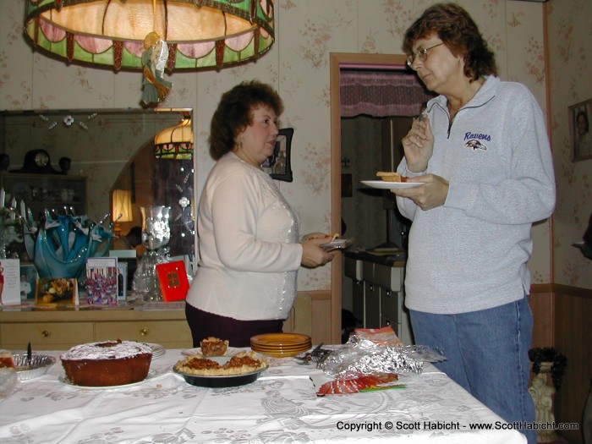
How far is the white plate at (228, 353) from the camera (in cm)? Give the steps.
Endpoints: (181, 351), (245, 351)
Physical span: about 17.8 cm
Span in the image = 245 - 181 = 64 px
Focal length: about 550 px
Distance from the camera = focal length * physical span / span in the image = 550 * 17.8 / 64 = 153.0 cm
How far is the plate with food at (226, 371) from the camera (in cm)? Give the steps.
Endpoints: (173, 371), (268, 365)
Physical span: about 20.8 cm
Span in the image = sqrt((268 - 173)^2 + (371 - 365)^2) = 95 px
Distance from the camera = focal length * physical span / span in the image = 550 * 20.8 / 95 = 120.4 cm
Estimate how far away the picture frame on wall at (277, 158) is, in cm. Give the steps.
Endpoints: (281, 128), (280, 181)
Physical span: about 30.1 cm
Span in the image = sqrt((281 - 280)^2 + (181 - 128)^2) = 53 px
Distance from the camera = focal length * physical span / span in the image = 550 * 30.1 / 53 = 312.4 cm
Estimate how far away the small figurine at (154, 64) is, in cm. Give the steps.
Endpoints: (156, 32), (155, 105)
Physical span: about 19.5 cm
Span in the image = sqrt((156 - 155)^2 + (105 - 32)^2) = 73 px
Distance from the camera = focal length * physical span / span in the image = 550 * 19.5 / 73 = 146.9 cm
